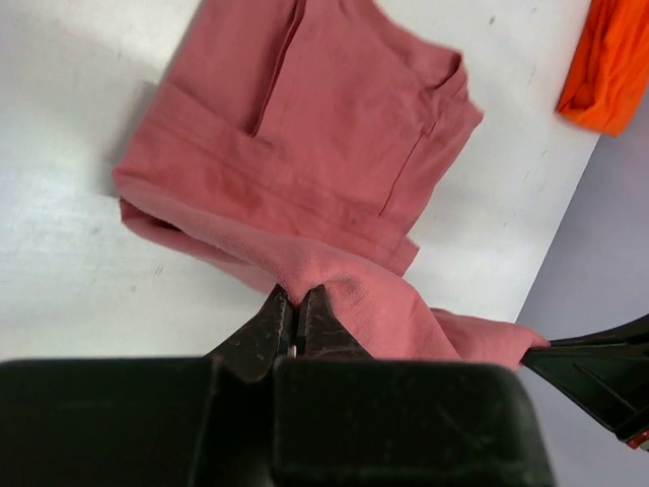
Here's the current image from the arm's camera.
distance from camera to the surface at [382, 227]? The camera is 37.3 centimeters from the surface at [382, 227].
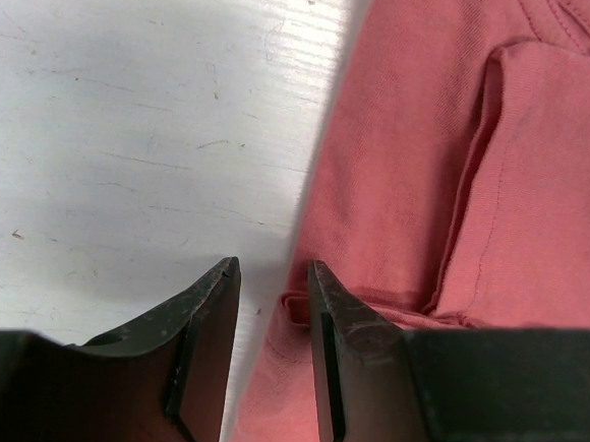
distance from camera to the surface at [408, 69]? The camera is 13.0 centimeters from the surface at [408, 69].
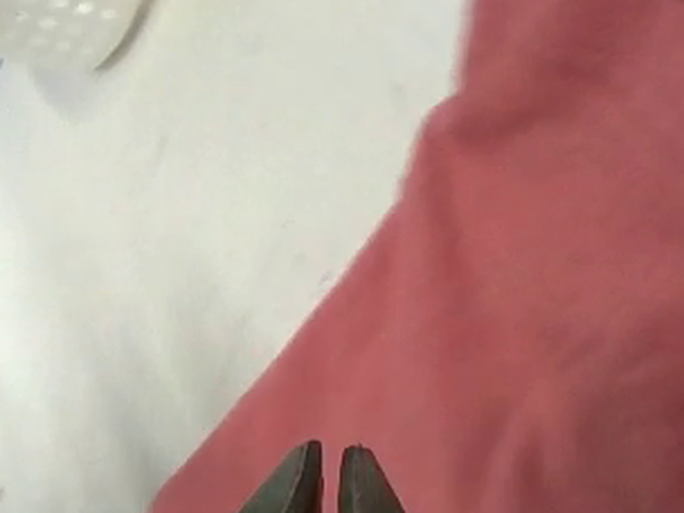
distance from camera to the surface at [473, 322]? The camera is 21.1 centimeters from the surface at [473, 322].
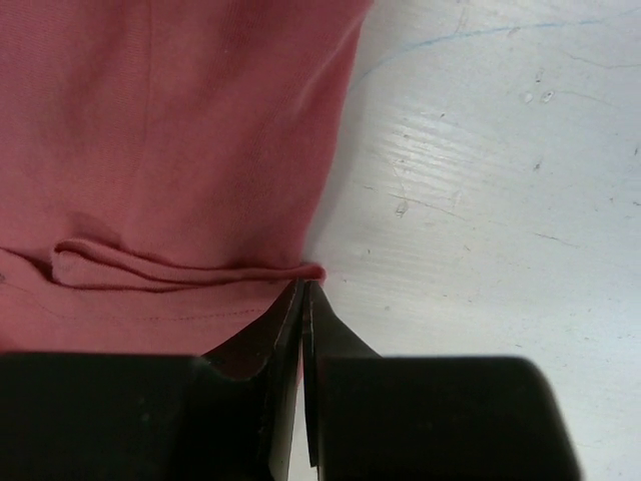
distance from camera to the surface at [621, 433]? The camera is 21.8 centimeters from the surface at [621, 433].
